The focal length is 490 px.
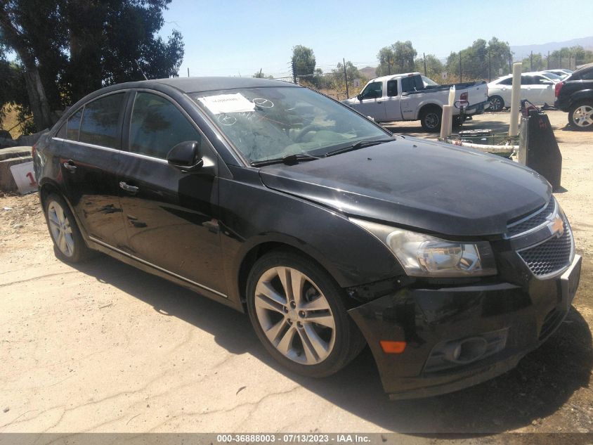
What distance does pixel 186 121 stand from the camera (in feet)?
11.0

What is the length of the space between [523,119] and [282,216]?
5512 millimetres

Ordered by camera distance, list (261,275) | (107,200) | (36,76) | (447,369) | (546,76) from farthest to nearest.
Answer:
(546,76) → (36,76) → (107,200) → (261,275) → (447,369)

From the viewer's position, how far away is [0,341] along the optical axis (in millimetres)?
3625

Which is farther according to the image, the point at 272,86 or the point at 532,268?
the point at 272,86

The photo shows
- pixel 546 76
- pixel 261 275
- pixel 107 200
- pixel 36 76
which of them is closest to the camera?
pixel 261 275

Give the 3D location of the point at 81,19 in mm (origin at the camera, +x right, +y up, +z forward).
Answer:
(-6892, 6499, 15677)

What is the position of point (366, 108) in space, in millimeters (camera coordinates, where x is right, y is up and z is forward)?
(2404, 3912, 16826)

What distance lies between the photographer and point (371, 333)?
2.34 m

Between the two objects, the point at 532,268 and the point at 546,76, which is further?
the point at 546,76

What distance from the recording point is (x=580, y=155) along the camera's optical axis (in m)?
9.41

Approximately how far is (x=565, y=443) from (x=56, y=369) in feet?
9.74

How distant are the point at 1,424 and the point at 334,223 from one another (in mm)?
2165

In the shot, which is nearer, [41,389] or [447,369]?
[447,369]

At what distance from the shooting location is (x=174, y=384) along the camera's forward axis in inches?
116

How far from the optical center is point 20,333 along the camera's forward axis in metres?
3.71

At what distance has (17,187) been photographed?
779 cm

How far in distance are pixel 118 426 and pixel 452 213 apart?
207cm

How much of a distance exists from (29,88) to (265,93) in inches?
532

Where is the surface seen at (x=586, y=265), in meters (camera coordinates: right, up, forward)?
(2.38, -0.35, 4.03)

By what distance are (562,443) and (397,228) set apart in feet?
3.99

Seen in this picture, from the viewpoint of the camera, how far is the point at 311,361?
8.97ft

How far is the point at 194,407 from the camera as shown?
8.95ft
